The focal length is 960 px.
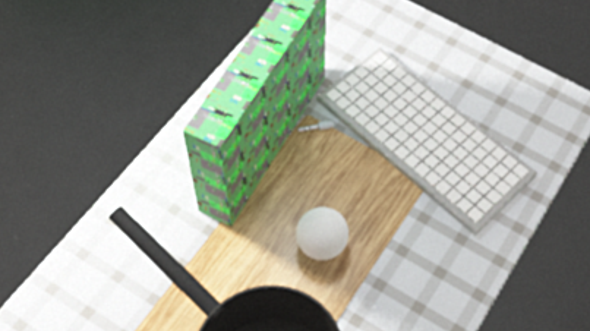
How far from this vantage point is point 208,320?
111.2cm

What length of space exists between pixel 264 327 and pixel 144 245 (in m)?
0.184

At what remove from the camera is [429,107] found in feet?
4.421

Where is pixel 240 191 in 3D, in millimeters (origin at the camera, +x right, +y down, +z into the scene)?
(-69, 32, 1247)

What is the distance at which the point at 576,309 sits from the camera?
2.074 metres

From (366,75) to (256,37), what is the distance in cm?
24.7

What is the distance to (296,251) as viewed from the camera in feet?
4.118

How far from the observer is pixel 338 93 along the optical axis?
1.362m

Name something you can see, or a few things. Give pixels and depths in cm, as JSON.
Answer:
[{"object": "box", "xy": [258, 101], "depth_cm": 116.2}, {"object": "ball", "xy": [322, 233], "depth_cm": 119.7}, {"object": "keyboard", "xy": [428, 139], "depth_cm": 132.0}]

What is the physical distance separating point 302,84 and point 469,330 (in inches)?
15.40

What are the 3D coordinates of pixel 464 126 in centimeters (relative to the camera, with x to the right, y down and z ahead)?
(23.7, -5.4, 133.1)

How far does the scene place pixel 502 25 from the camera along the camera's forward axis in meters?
2.479

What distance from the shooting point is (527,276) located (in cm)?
211.6

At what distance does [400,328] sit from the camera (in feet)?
3.939

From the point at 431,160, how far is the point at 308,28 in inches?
9.93
